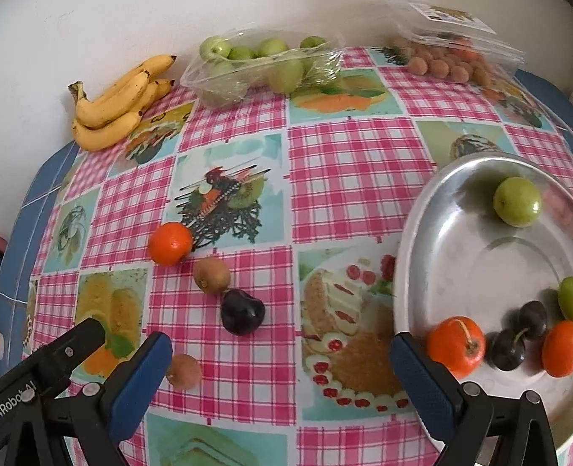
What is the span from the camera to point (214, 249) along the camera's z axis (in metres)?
0.20

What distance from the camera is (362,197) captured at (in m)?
0.19

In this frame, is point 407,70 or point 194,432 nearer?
point 194,432

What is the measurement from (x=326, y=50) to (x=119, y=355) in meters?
0.35

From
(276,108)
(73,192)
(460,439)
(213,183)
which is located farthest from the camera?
(73,192)

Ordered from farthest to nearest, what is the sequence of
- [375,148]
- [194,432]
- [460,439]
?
[375,148] → [194,432] → [460,439]

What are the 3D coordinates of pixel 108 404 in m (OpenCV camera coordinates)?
(-0.053, 0.049, 0.050)

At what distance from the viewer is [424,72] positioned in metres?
0.25

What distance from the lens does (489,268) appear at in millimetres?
144

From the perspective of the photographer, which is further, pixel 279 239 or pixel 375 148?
pixel 375 148

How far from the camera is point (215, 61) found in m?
0.26

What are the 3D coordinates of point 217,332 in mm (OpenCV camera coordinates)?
(-49, 69, 167)

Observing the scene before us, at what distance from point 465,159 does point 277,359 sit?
0.19 metres

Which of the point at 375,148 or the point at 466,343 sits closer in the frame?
the point at 466,343

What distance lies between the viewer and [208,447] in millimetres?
127

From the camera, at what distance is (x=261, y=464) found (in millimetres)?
117

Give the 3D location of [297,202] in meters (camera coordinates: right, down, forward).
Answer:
(0.008, -0.024, 0.200)

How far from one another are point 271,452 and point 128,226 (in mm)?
244

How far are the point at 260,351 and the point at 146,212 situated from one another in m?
0.18

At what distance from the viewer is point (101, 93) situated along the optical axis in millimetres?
333

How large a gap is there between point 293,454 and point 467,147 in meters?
0.29

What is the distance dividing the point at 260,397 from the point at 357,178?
17.5 centimetres

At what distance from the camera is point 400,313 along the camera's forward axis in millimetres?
119
